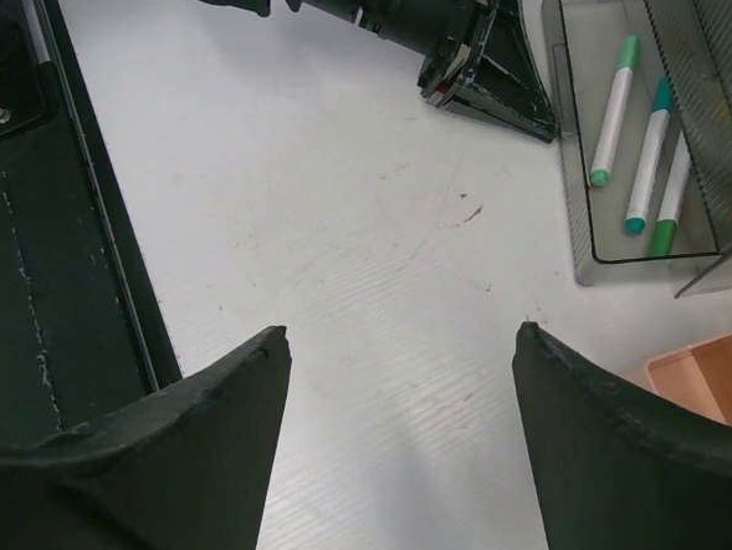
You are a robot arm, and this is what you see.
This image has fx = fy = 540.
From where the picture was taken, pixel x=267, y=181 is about 416 millimetres away.
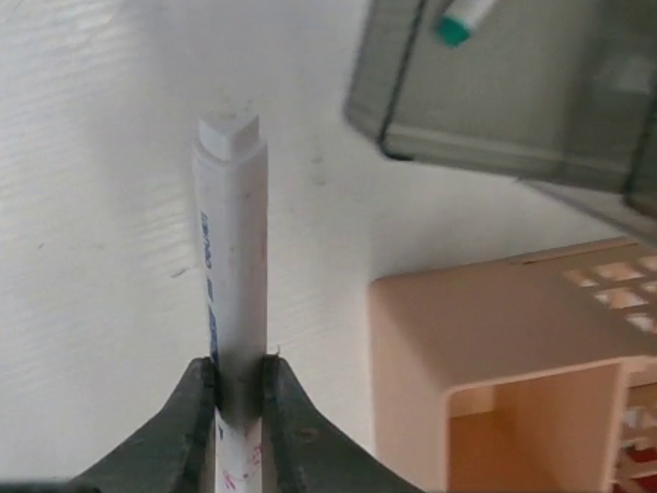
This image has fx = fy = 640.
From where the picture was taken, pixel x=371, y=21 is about 246 millimetres away.
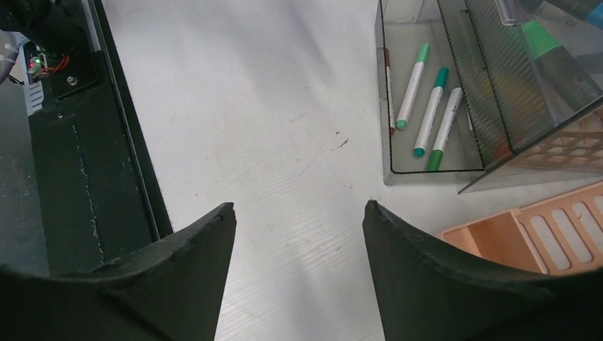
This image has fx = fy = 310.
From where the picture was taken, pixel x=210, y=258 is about 109 millimetres away.
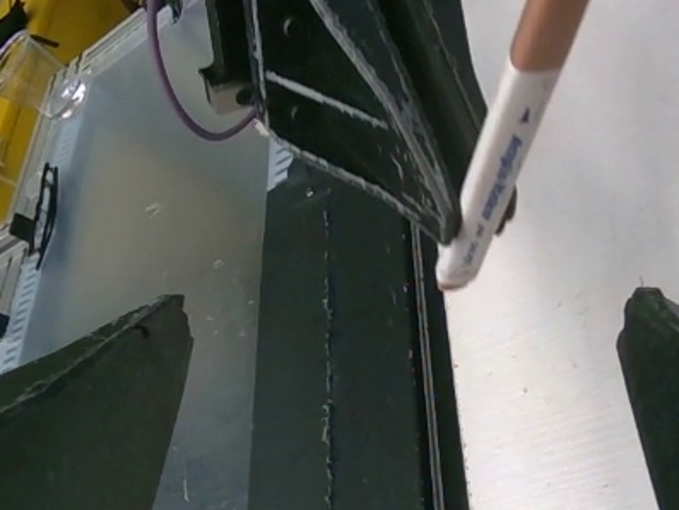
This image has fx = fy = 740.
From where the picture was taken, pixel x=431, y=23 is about 201 millimetres away.
